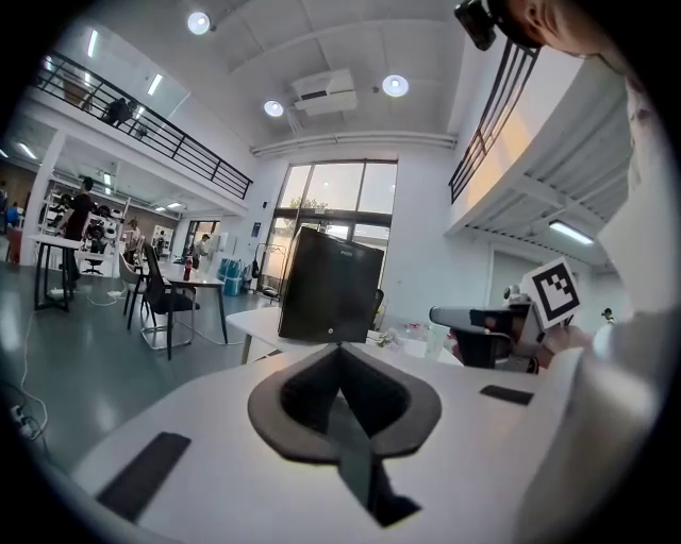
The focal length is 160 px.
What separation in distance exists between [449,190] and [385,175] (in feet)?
5.701

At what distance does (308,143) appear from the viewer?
4174mm

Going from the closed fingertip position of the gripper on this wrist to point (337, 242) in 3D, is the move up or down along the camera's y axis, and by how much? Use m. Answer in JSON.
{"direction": "up", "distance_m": 0.157}

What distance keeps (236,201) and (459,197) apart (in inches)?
228.96

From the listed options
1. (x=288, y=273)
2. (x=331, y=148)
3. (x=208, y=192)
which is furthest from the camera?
(x=331, y=148)

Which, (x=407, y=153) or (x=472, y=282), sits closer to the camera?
(x=472, y=282)

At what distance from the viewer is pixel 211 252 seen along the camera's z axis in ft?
13.312

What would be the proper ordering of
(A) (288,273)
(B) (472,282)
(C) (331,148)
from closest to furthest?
(A) (288,273) → (B) (472,282) → (C) (331,148)

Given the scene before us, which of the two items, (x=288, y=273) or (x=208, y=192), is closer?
(x=288, y=273)

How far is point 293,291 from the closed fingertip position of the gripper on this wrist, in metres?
0.563

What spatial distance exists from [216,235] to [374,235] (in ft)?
15.873

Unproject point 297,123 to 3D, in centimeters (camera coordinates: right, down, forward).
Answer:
(-130.2, -442.2, 389.8)

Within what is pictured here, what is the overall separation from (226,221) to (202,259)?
171.6 centimetres

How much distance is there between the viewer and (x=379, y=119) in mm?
3525

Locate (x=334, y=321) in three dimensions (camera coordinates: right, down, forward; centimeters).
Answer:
(-2.2, 25.0, 70.1)

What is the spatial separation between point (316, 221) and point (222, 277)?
3.125 metres

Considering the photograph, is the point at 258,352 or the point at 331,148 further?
the point at 331,148

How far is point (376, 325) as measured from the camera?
11.084ft

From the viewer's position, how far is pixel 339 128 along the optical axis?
12.732 feet

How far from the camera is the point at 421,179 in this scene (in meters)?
3.461

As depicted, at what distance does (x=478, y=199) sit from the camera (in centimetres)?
171.3

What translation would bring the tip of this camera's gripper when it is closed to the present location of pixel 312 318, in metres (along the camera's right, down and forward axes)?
(-0.125, 0.171, 0.556)

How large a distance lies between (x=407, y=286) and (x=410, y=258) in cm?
61.7

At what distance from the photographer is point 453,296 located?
3.004m

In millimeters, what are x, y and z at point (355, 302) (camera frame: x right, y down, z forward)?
(76, 169, 735)

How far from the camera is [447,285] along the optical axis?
3071 millimetres

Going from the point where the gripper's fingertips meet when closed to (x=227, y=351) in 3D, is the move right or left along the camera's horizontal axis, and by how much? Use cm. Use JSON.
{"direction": "left", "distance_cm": 128.1}
